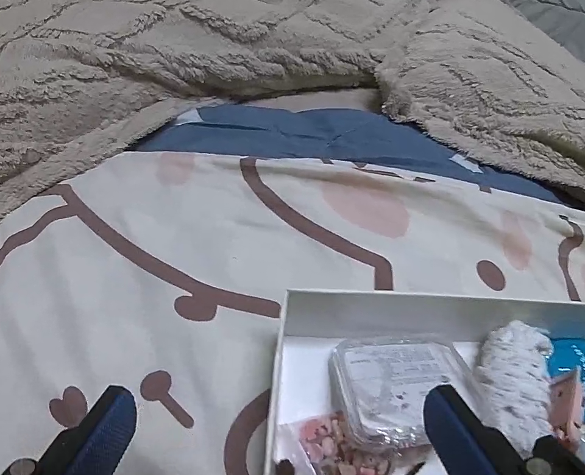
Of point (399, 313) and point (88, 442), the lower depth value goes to point (88, 442).
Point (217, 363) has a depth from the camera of 19.3 centimeters.
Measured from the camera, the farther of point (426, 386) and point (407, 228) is point (407, 228).
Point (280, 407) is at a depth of 18.1 centimeters.
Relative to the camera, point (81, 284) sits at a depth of 20.3 centimeters.
